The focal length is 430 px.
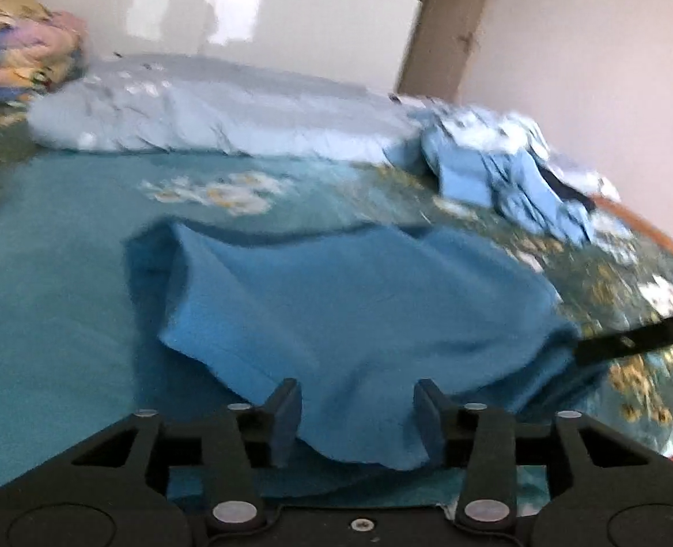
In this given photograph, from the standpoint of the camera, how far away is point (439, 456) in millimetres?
95

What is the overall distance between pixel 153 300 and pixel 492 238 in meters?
0.48

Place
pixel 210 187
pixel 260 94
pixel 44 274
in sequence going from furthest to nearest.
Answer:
pixel 260 94
pixel 210 187
pixel 44 274

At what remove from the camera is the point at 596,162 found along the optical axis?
212.6 centimetres

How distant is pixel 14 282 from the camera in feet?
1.01

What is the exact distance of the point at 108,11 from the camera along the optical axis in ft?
4.61

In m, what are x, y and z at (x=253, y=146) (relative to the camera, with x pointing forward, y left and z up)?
(0.704, 0.143, 0.216)

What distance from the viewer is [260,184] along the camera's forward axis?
0.62m

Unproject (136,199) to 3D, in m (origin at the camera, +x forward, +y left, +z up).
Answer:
(0.502, 0.255, 0.095)

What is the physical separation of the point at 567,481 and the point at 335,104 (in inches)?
39.95

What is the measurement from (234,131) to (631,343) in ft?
2.15

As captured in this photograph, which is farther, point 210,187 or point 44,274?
point 210,187

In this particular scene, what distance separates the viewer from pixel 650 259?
0.75m

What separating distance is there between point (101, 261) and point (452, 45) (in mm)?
3507

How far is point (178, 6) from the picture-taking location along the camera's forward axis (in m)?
1.54

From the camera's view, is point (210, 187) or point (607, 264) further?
point (607, 264)

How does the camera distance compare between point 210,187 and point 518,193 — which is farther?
point 518,193

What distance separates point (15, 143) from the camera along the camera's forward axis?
0.59 metres

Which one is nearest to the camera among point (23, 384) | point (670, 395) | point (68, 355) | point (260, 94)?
point (23, 384)

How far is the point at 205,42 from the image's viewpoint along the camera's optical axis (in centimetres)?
168.0

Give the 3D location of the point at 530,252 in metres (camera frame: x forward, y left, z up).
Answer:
(0.603, -0.292, 0.033)

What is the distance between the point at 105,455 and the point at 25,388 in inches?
8.54

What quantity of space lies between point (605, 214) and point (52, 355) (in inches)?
46.68
